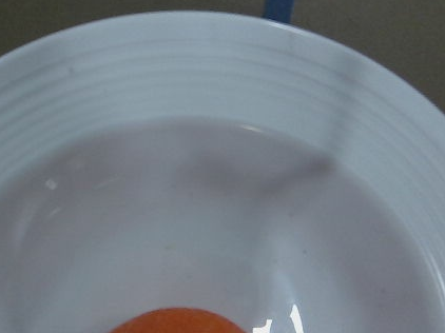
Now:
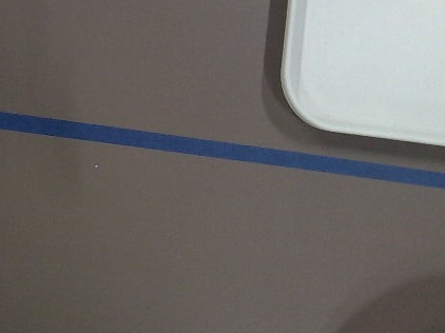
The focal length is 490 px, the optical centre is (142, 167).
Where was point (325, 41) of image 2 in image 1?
out of view
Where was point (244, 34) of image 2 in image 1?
out of view
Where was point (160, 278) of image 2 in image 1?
out of view
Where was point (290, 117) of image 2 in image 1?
out of view
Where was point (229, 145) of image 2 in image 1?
out of view
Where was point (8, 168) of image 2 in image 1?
out of view
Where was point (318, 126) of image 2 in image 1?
out of view
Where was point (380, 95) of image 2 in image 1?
out of view
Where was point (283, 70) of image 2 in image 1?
out of view
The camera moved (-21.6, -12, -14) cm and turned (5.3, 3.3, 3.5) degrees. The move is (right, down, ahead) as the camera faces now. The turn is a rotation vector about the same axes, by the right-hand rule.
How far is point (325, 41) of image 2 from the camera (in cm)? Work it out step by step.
Same point in image 1: out of view, so can't triangulate
Estimated depth: about 30.1 cm
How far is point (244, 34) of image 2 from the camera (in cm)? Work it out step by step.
Same point in image 1: out of view, so can't triangulate
Estimated depth: about 29.8 cm
